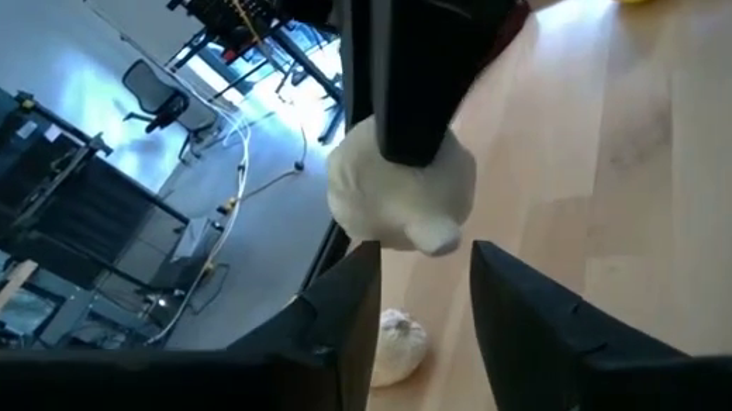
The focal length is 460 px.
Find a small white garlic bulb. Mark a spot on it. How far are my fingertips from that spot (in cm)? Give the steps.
Where the fingertips would meet: pixel (430, 258), depth ≈ 11.0 cm
Small white garlic bulb: pixel (401, 351), depth ≈ 29.9 cm
Forward = object depth - fingertip depth = 29.9 - 11.0 = 18.9 cm
Right of the fingertips ≈ -0.1 cm
Down from the fingertips ≈ 9.4 cm
Straight-line distance = √(forward² + right² + down²) = √(18.9² + (-0.1)² + 9.4²) = 21.1 cm
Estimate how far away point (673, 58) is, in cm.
33.2
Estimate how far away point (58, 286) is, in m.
2.779
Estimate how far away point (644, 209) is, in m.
0.274
